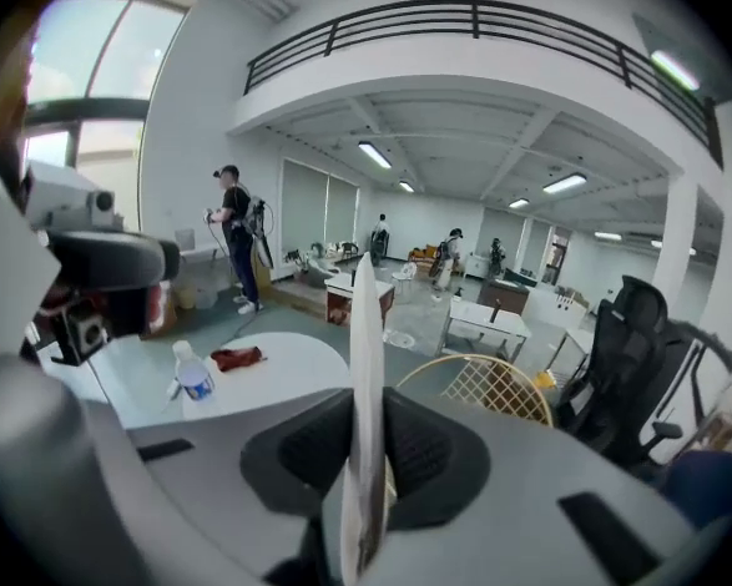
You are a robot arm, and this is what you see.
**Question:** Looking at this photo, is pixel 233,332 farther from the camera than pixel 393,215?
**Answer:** No.

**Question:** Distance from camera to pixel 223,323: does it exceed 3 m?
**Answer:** No.

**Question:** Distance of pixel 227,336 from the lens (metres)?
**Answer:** 1.61 m.

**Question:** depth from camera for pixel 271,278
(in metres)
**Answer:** 3.72 m.

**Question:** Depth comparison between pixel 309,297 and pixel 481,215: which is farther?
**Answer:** Pixel 481,215.

